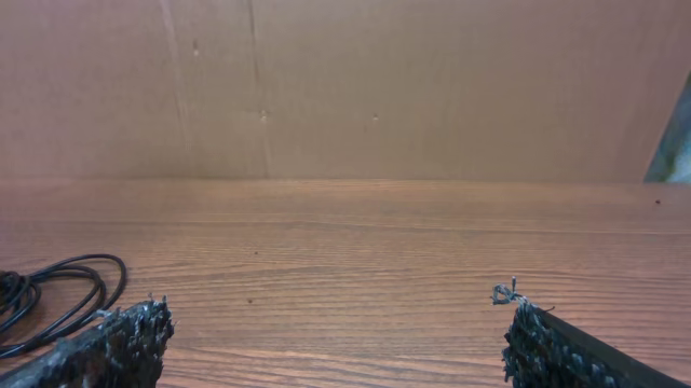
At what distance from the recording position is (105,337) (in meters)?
0.070

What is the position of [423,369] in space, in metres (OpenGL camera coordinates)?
(0.067, -0.145, -0.285)

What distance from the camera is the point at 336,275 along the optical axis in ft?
1.295

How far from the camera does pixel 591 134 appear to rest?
0.579 m

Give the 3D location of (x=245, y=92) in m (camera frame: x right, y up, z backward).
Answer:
(-0.162, 0.168, -0.585)

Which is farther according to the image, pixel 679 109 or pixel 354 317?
pixel 679 109

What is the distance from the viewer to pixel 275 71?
1.863ft

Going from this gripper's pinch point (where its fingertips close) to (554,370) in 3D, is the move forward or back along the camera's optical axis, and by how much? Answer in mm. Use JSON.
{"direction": "back", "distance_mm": 17}

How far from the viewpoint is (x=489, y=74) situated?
54.9cm

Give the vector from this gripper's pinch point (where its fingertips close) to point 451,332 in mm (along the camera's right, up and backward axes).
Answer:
(100, -94, -224)

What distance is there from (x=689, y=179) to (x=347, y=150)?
0.593 m

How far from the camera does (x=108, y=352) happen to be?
0.070 meters

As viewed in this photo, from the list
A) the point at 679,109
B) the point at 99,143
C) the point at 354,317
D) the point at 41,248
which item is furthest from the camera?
the point at 99,143

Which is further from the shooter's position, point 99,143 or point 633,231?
point 99,143

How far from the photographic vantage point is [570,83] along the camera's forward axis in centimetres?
54.6

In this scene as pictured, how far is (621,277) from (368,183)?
36.9 centimetres

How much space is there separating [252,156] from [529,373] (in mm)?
597

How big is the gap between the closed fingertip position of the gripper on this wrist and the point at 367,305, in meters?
0.270

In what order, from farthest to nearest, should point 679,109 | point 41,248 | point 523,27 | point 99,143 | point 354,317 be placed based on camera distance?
point 99,143, point 679,109, point 523,27, point 41,248, point 354,317

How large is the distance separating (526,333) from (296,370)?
0.243 metres

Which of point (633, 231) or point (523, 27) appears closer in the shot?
point (633, 231)

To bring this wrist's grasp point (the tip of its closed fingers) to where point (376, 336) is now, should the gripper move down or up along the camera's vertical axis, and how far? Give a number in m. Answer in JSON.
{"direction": "down", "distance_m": 0.096}

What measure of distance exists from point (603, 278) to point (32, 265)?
0.662 m

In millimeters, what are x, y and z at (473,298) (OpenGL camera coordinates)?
(135, -109, -359)

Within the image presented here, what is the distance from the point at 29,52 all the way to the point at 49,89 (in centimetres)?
6.1

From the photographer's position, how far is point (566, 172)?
61.1cm

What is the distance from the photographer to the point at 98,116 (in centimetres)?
61.8
